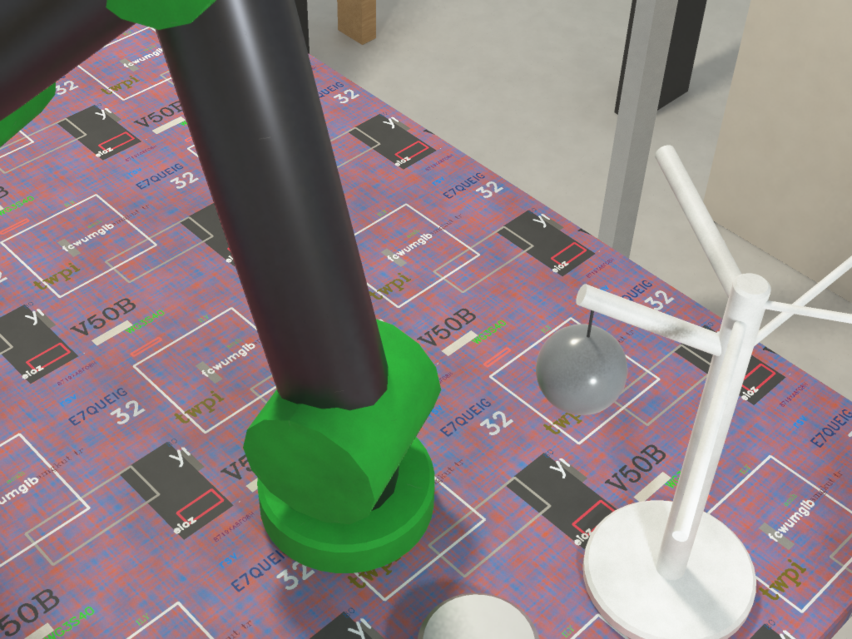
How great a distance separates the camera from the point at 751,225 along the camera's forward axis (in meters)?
2.56

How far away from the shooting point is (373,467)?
843 millimetres

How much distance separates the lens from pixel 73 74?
4.515 feet

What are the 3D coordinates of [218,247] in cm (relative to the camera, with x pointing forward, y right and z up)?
(118.1, -19.7, 6.8)

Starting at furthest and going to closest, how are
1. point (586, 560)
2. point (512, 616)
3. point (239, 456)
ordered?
point (239, 456) → point (586, 560) → point (512, 616)

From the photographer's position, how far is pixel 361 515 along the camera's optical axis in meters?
0.87

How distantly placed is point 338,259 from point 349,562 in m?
0.25

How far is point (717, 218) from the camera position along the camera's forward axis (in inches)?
103.12

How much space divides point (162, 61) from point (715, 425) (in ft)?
3.04

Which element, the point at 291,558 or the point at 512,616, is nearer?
the point at 512,616

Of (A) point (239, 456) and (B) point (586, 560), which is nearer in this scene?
(B) point (586, 560)

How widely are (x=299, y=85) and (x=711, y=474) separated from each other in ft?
1.23

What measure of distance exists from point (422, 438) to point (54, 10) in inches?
19.30

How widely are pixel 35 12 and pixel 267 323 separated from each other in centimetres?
24.5

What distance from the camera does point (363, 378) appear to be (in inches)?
33.06

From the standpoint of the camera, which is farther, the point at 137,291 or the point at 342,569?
the point at 137,291

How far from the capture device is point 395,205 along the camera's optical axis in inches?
48.50

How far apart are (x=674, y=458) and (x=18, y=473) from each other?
0.53 meters

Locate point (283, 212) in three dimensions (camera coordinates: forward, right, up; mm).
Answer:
(741, -85, 64)

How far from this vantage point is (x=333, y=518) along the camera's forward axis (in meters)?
0.89

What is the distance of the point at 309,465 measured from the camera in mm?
859

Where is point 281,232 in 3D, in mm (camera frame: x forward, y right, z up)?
(749, -87, 52)

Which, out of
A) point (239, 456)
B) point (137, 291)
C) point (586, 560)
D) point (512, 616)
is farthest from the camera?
point (137, 291)
